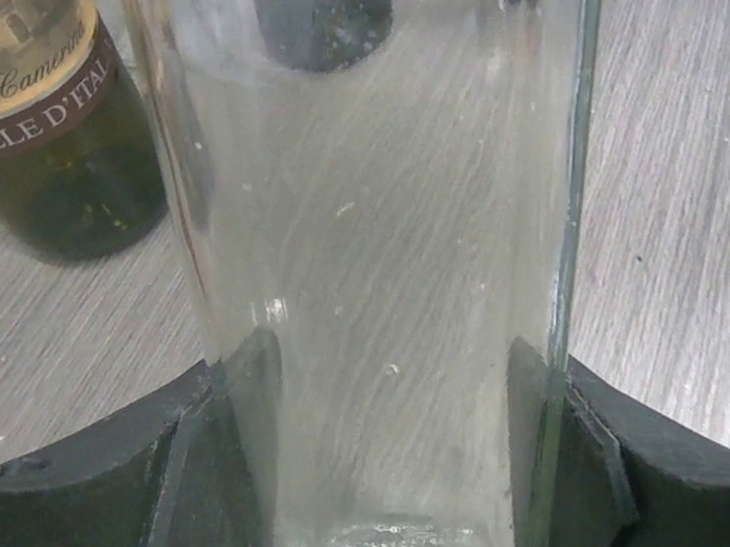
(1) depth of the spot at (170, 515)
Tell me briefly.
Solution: Maybe 7.8 cm.
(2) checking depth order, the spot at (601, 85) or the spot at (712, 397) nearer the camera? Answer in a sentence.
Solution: The spot at (712, 397) is nearer the lens.
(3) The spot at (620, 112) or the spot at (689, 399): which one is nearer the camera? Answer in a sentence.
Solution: The spot at (689, 399) is closer.
